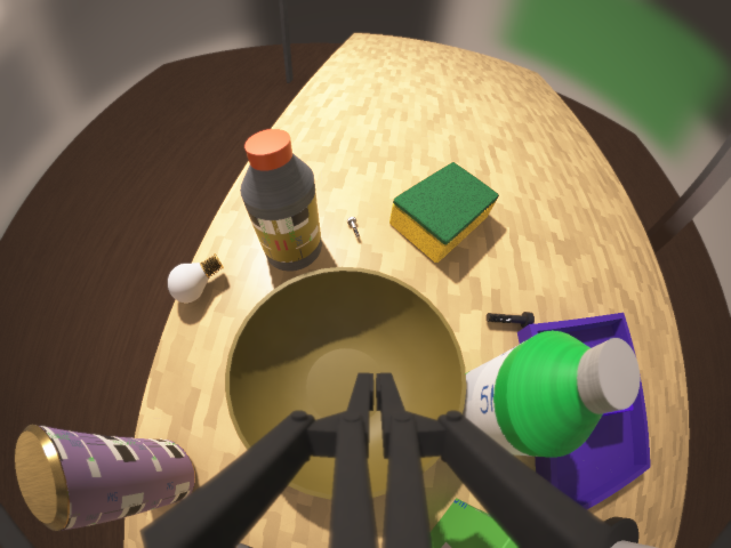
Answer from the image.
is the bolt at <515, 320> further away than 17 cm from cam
yes

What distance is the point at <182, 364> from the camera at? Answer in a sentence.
From the lens, the point at <182, 364> is about 19.8 cm away.

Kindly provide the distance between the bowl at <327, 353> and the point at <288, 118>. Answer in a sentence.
The direct distance between the bowl at <327, 353> and the point at <288, 118> works out to 35.6 cm.

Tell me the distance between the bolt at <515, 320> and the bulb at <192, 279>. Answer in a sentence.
The segment joining the bolt at <515, 320> and the bulb at <192, 279> has a length of 27.9 cm.

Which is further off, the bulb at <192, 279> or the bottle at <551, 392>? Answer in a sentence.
Of the bulb at <192, 279> and the bottle at <551, 392>, the more remote from the camera is the bulb.

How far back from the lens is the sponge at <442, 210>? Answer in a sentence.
The camera depth at the sponge at <442, 210> is 24.6 cm.

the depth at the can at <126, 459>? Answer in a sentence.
By my estimate, the can at <126, 459> is 9.3 cm from the camera.

